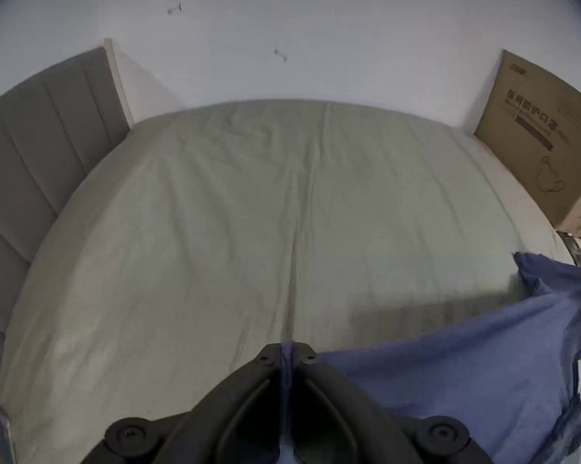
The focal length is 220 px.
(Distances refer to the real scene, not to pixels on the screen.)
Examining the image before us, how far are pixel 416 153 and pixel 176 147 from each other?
585 millimetres

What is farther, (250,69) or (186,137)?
(250,69)

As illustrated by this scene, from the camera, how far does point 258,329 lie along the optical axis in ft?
0.686

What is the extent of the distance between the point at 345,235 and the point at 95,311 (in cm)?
36.0

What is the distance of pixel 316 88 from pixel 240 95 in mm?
271

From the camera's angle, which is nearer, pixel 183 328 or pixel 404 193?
pixel 183 328

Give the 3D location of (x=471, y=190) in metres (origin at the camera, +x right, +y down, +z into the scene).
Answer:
(0.427, -0.111, 0.404)

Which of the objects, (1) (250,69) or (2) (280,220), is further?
(1) (250,69)

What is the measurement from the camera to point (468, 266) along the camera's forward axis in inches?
10.42

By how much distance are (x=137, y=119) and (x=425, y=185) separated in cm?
99.0

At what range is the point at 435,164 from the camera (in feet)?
1.488

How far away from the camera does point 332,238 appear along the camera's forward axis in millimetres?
289

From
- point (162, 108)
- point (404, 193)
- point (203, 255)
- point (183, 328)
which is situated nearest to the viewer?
point (183, 328)

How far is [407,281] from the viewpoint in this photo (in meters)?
0.249

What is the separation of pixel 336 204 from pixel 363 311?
17.0 centimetres

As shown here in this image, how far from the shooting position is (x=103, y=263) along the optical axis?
25.2 cm

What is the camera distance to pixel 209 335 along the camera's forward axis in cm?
20.2

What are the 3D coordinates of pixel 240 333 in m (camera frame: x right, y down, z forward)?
(-0.052, 0.104, 0.205)

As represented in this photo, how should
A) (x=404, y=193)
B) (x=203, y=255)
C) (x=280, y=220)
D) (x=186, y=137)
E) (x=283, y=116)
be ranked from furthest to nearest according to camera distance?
(x=283, y=116), (x=186, y=137), (x=404, y=193), (x=280, y=220), (x=203, y=255)

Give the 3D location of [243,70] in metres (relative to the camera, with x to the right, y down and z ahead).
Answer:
(-0.154, -0.563, 0.623)

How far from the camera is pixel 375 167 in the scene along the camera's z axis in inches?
16.21

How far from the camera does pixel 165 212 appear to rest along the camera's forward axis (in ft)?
1.042

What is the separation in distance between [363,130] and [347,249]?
0.407 m
